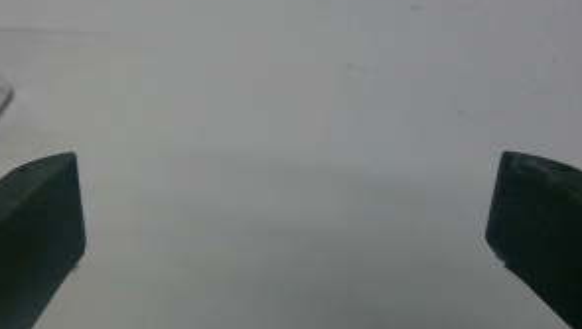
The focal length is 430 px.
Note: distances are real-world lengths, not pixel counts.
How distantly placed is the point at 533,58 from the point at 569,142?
0.046 meters

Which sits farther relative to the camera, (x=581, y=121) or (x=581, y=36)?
(x=581, y=36)

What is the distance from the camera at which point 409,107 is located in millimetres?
191

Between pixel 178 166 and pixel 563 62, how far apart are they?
0.175 meters

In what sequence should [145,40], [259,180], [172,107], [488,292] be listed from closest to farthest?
[488,292] < [259,180] < [172,107] < [145,40]

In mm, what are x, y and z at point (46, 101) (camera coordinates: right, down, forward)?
(-128, -33, 210)

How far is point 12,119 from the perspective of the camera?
204 millimetres

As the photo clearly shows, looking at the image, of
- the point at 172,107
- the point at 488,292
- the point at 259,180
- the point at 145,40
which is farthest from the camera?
the point at 145,40

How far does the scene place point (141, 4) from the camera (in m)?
0.247

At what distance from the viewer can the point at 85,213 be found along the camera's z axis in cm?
17.2

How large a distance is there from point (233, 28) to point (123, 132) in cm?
8.4

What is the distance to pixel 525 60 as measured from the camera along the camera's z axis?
0.661 ft

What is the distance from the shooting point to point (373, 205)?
0.168 meters

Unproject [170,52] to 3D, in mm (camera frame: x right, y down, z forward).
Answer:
(-65, -61, 222)

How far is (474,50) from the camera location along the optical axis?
207mm

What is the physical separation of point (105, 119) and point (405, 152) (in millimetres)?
139

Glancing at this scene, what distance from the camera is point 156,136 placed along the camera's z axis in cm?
19.2

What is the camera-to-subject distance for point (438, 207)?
0.543ft

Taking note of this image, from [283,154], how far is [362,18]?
0.092 meters

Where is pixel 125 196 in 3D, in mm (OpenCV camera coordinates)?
(-71, 13, 176)

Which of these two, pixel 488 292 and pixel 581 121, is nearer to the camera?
pixel 488 292

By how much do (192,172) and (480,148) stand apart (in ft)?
0.384

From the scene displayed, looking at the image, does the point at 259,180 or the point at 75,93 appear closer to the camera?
the point at 259,180
